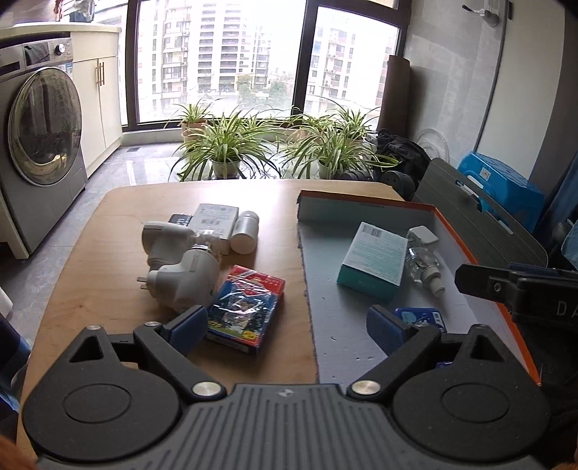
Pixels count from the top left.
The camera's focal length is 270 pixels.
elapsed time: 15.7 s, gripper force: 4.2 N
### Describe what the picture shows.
A black gripper reaches over a wooden table holding several small items and a grey tray with more objects in it, with potted plants, a washing machine and a large window behind.

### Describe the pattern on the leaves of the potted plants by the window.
The long, narrow leaves have lengthwise stripes of green and a paler colour.

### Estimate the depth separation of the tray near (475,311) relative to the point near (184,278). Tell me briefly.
Something like 2.1 inches.

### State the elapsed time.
15.7 s

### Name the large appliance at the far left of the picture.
A front-loading washing machine

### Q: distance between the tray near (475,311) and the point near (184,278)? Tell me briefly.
Around 13.5 inches, point to point.

